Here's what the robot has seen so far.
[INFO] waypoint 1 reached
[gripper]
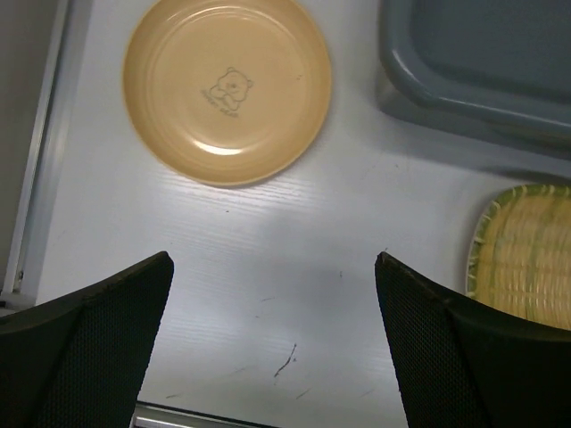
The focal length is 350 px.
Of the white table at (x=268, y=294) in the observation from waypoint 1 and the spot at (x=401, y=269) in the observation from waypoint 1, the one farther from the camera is the white table at (x=268, y=294) in the observation from waypoint 1.
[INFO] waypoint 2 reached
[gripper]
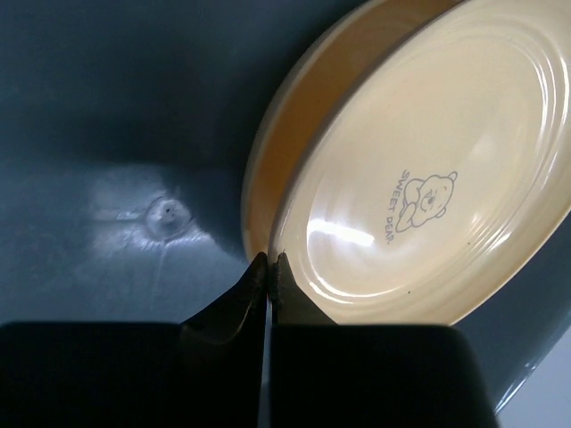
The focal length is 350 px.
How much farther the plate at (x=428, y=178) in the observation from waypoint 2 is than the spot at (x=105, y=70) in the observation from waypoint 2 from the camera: 57 mm.
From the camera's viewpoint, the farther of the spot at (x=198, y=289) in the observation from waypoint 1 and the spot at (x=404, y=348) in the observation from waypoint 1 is the spot at (x=198, y=289) in the observation from waypoint 1.
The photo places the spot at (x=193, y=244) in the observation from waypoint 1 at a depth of 352 mm.
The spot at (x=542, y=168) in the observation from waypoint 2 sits 202 mm from the camera.
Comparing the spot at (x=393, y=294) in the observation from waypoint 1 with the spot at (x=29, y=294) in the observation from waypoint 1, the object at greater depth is the spot at (x=29, y=294) in the observation from waypoint 1.
